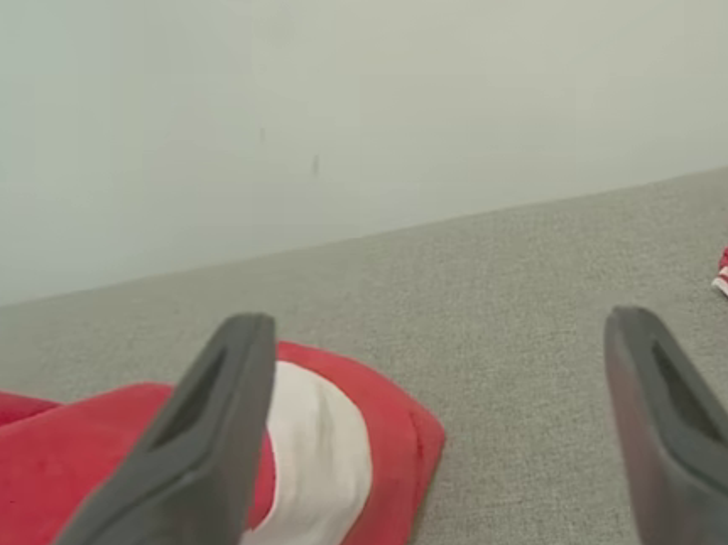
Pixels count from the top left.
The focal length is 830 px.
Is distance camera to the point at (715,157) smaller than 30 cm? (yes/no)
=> No
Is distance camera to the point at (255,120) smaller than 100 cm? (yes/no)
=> Yes
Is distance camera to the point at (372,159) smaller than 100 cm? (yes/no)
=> Yes
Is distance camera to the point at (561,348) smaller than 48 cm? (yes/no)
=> Yes
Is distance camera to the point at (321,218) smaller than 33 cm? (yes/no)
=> No
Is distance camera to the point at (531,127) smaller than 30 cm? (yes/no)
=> No
